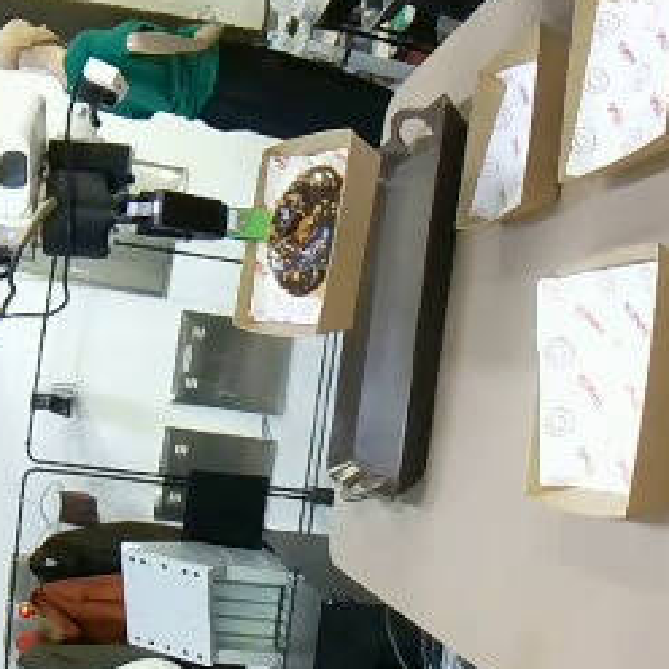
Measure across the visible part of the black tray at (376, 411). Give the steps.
Physical size ≈ 41.7 cm
Edge pixels: (371, 495), (422, 110)
Apparent size = √((422 − 371)² + (495 − 110)²) = 388 px
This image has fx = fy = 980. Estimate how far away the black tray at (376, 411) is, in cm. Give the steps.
Depth = focal length × physical size ÷ apparent size = 980 × 41.7 ÷ 388 = 105.3 cm
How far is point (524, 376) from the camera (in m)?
0.702
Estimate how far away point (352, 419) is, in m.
1.127
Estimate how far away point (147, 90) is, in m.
2.712
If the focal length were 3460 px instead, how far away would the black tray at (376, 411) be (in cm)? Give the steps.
Depth = focal length × physical size ÷ apparent size = 3460 × 41.7 ÷ 388 = 371.9 cm
